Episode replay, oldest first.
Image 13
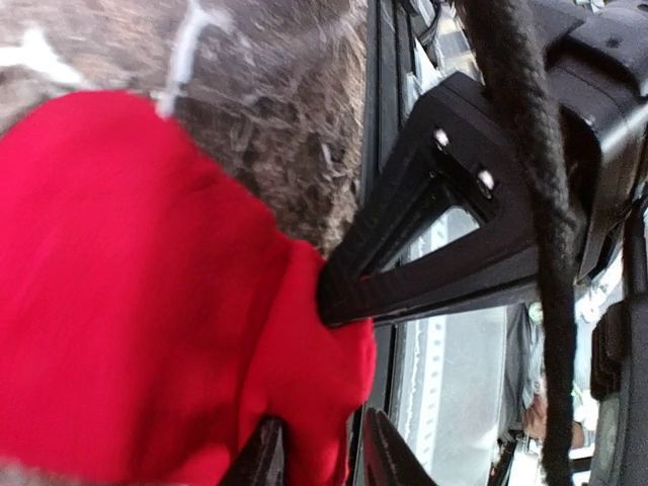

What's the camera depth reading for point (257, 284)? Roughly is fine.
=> 10 cm.
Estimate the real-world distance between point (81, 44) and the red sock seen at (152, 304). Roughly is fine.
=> 7 cm.
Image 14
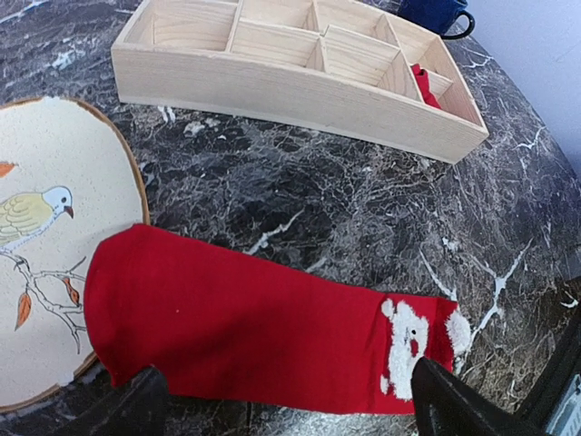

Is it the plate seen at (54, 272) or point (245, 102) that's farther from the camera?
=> Point (245, 102).
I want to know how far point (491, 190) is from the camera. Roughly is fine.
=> 28 cm.
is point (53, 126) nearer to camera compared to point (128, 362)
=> No.
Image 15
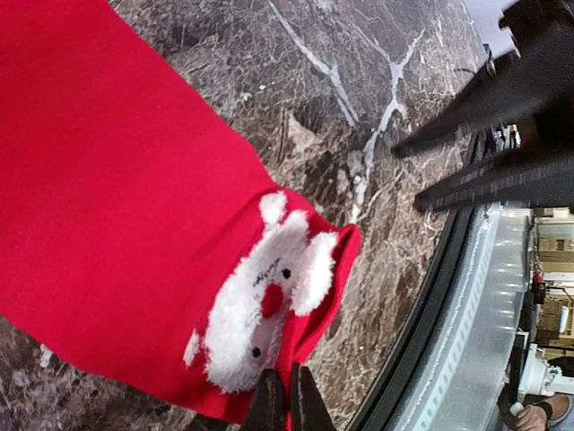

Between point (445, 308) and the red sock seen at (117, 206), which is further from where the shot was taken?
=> Point (445, 308).
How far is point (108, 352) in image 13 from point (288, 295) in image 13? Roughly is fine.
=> 5 cm.
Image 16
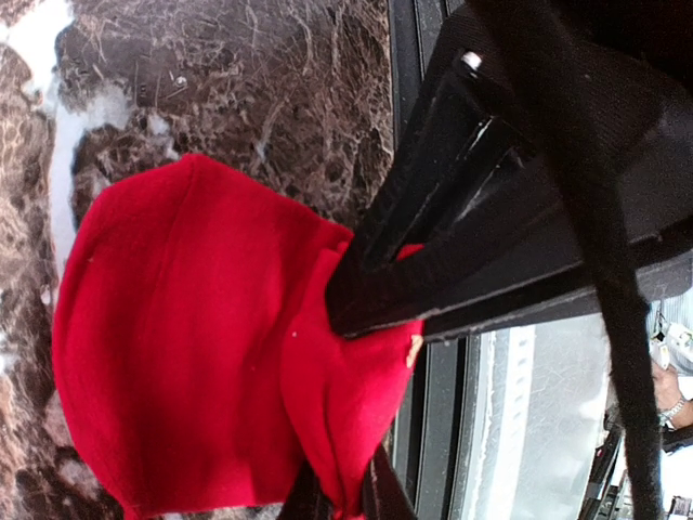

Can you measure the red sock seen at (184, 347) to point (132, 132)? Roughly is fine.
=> 5 cm.
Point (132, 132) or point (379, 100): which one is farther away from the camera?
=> Point (379, 100).
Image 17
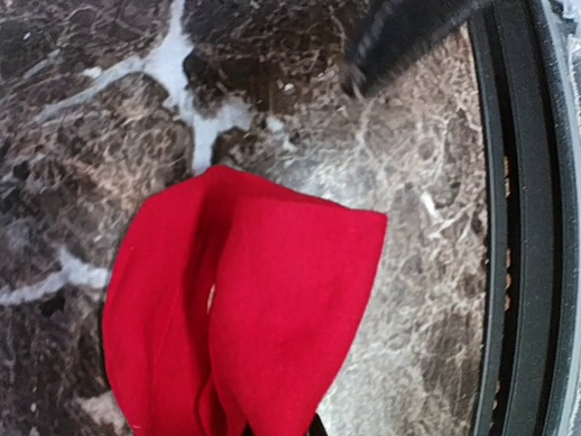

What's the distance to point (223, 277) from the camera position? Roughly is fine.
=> 8 cm.
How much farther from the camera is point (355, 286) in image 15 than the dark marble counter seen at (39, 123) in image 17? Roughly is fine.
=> 4 cm.
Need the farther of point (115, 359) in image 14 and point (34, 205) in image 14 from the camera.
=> Point (34, 205) in image 14.
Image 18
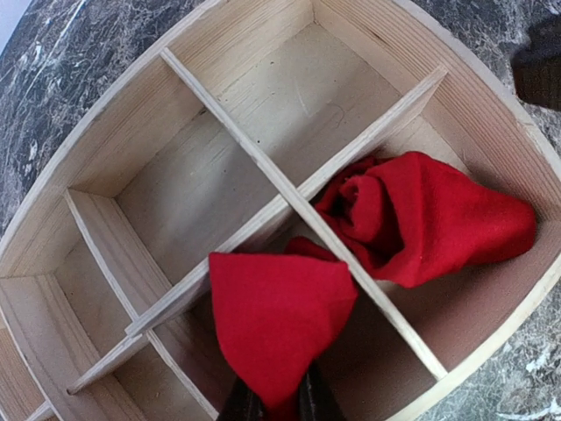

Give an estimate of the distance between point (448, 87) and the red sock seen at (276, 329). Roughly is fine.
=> 10 cm.
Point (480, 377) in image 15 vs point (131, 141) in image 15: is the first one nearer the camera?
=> No.
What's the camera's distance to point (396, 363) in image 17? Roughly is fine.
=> 11 cm.
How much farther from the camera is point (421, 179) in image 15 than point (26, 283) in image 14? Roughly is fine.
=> 5 cm.
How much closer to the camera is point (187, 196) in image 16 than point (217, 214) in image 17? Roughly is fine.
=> 2 cm.
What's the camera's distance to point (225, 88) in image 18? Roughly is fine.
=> 14 cm.
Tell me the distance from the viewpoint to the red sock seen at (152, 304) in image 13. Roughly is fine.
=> 7 cm.
